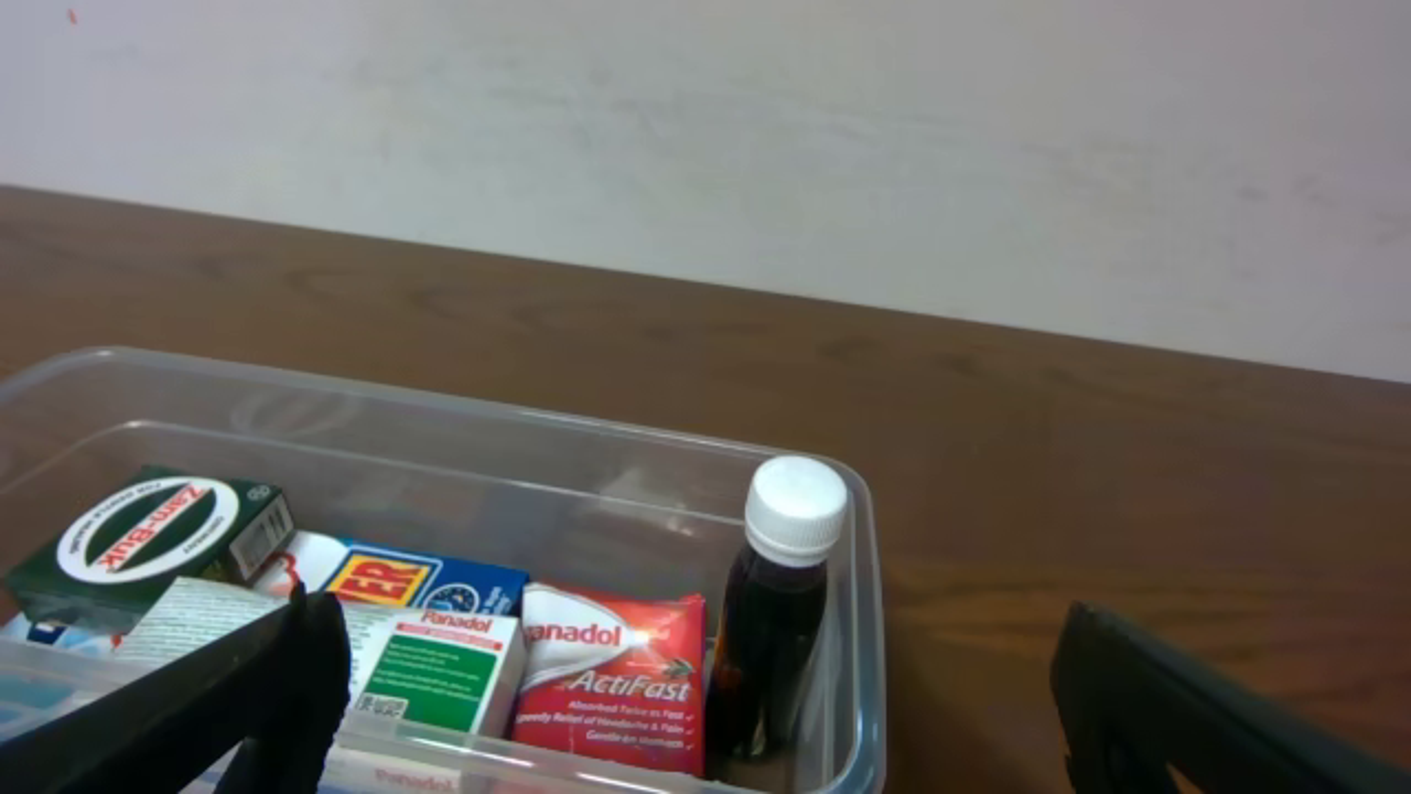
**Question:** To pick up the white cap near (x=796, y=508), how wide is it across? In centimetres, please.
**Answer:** 2.8cm.

